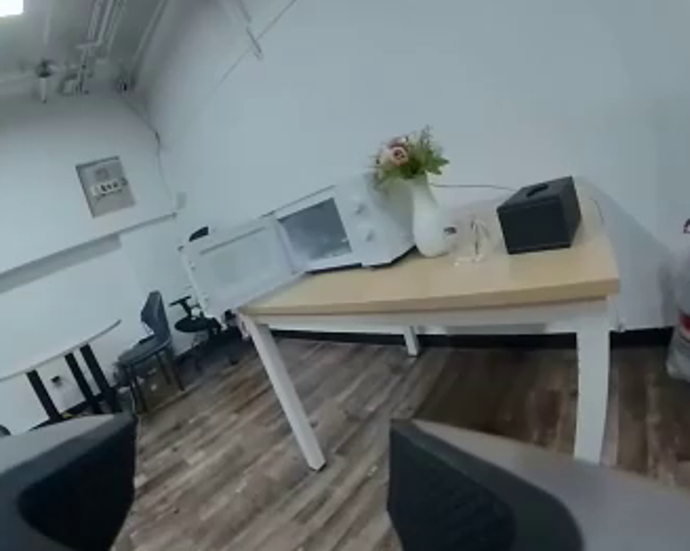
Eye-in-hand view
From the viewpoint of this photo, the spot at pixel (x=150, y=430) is 1.75m away.
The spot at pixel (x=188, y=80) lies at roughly 2.24m from the camera.
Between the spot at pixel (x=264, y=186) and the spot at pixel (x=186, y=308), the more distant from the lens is the spot at pixel (x=186, y=308).
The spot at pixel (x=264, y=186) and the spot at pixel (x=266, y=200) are 0.11m apart.
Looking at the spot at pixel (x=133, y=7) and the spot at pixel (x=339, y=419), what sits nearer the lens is the spot at pixel (x=339, y=419).
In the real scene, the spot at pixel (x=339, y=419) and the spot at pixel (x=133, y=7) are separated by 3.47m, point to point.
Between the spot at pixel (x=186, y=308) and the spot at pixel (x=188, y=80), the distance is 2.13m.
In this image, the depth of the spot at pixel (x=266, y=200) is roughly 2.26m.
